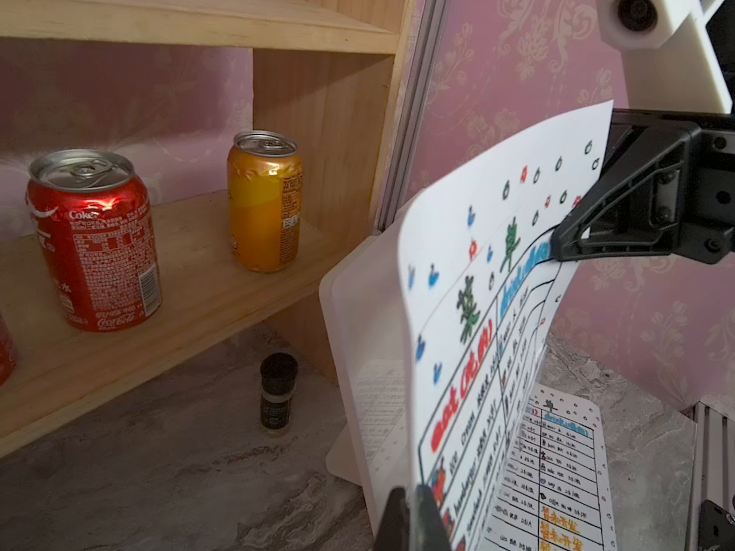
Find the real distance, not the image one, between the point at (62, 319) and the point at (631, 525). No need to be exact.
653 millimeters.
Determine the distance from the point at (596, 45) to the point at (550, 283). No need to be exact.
607 millimeters.
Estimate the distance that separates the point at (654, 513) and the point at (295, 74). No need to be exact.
685 millimeters.
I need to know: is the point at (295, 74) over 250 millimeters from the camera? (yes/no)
Yes.
